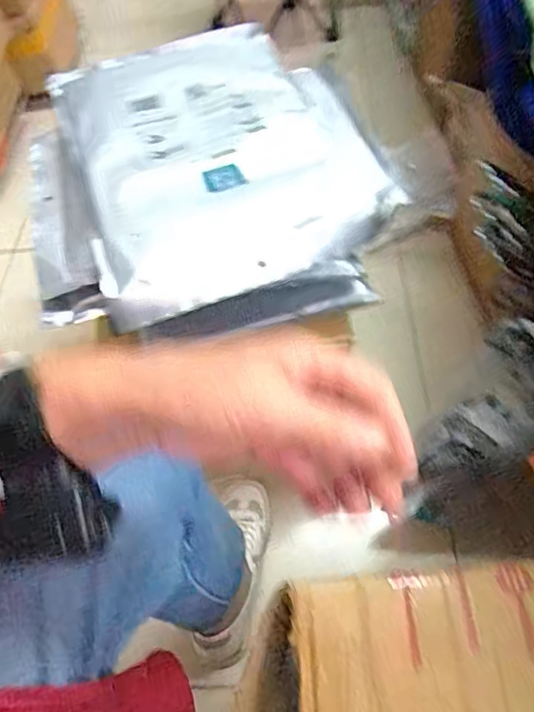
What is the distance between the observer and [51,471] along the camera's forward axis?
26.1cm

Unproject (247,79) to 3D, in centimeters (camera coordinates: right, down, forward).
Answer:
(-2.4, -33.9, 67.8)

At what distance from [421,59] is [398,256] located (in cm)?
78.6

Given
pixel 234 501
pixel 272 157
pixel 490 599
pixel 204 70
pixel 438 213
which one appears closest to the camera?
pixel 490 599

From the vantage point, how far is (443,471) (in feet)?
2.30

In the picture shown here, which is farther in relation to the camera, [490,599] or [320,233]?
[320,233]

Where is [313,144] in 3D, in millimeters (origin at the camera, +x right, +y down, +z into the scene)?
(50, -227, 592)

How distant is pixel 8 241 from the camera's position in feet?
3.92

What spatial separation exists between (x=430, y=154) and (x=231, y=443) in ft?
3.84

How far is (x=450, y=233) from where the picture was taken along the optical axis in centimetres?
108.5

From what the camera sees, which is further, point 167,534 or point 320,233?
point 320,233

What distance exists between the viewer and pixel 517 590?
0.43 metres

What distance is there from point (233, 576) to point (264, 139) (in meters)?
0.48

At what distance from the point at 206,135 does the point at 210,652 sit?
0.60 meters

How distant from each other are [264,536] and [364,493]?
170 mm

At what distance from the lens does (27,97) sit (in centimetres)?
133.5

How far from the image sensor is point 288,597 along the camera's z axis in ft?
1.43

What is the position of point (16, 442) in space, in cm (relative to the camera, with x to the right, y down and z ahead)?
(-11.5, 3.9, 25.3)

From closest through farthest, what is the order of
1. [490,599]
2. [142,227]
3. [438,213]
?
1. [490,599]
2. [142,227]
3. [438,213]

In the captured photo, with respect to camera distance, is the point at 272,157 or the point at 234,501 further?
the point at 234,501

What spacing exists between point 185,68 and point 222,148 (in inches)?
6.96

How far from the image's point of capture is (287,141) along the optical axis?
60.4 centimetres

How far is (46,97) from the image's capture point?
1.37m
